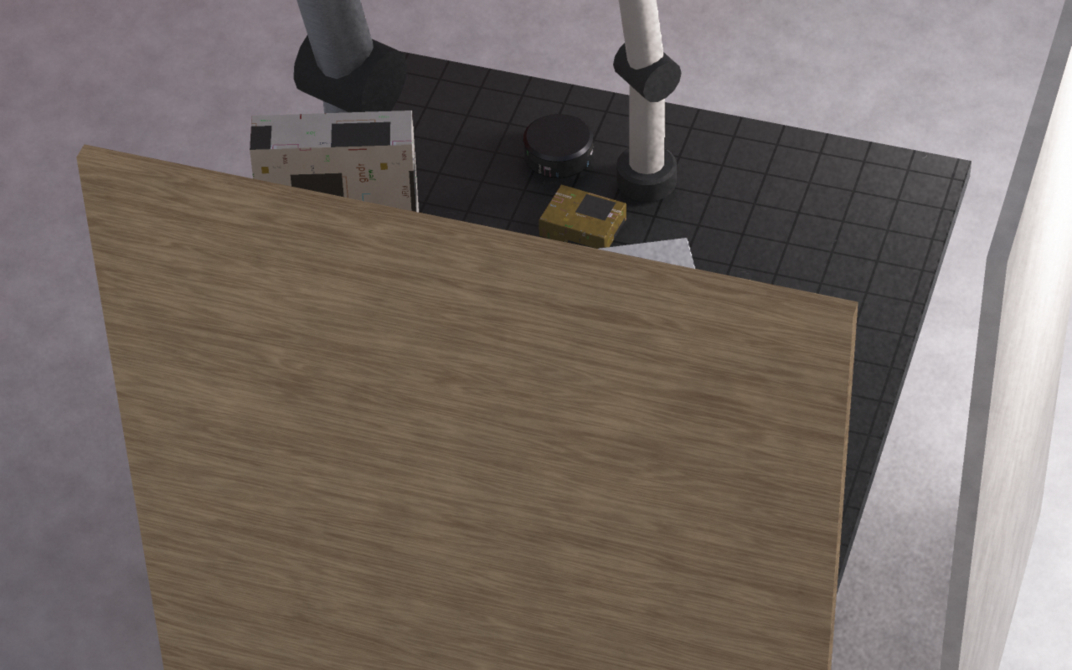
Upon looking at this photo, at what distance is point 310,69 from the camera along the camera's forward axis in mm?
3676

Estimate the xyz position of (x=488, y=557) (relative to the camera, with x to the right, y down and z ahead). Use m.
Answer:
(-0.051, 0.241, 3.436)

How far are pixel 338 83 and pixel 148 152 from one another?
1204 millimetres

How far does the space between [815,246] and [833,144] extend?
18.1 cm

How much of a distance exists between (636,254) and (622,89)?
4.050ft

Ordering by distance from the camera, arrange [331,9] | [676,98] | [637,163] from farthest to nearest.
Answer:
1. [676,98]
2. [637,163]
3. [331,9]

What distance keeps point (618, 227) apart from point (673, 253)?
0.370 ft

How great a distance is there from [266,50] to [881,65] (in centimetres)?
95.8

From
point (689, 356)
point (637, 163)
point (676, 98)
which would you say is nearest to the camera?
point (689, 356)

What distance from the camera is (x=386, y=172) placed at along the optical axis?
137.02 inches

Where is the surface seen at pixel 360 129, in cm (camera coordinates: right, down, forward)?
(-19.2, -22.5, 346.9)

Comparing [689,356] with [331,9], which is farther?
[331,9]

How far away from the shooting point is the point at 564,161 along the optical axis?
382.1 cm

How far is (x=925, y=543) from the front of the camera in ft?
13.905

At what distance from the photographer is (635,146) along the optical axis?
3.771 meters

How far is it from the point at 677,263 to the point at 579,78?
1276mm

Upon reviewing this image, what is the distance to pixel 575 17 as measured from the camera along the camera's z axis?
16.423ft

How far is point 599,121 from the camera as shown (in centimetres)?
391.4

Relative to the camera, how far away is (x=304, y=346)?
3.281 metres

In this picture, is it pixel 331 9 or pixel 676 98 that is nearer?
pixel 331 9

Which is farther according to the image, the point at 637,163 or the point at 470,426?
the point at 637,163

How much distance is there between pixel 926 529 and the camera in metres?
4.256

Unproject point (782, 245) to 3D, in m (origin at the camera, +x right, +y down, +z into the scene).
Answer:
(0.292, -0.106, 3.756)
